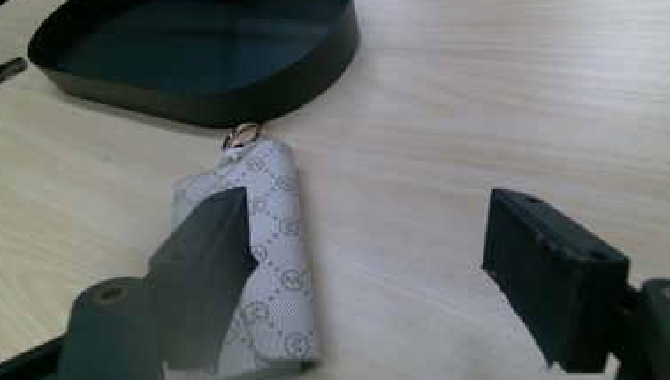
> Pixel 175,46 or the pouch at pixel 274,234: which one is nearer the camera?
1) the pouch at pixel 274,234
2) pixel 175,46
1) the pouch at pixel 274,234
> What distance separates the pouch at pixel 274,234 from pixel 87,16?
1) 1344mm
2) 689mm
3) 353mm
3) 353mm
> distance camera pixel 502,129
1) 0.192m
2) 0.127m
1) 0.192m
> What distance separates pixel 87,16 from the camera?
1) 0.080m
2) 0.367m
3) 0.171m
2) 0.367m
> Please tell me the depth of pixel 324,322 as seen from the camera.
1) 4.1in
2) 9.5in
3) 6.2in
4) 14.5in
3) 6.2in
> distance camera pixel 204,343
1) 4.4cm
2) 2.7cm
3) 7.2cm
3) 7.2cm
